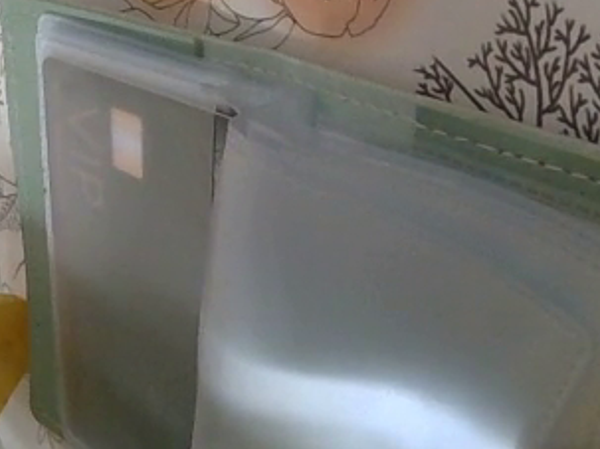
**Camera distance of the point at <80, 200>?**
15.1 centimeters

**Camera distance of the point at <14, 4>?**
15.2 centimeters

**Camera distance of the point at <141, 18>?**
14.1 centimeters

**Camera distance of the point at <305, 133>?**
10.6 centimeters

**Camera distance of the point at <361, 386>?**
10.5 centimeters

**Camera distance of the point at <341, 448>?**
11.0 centimeters

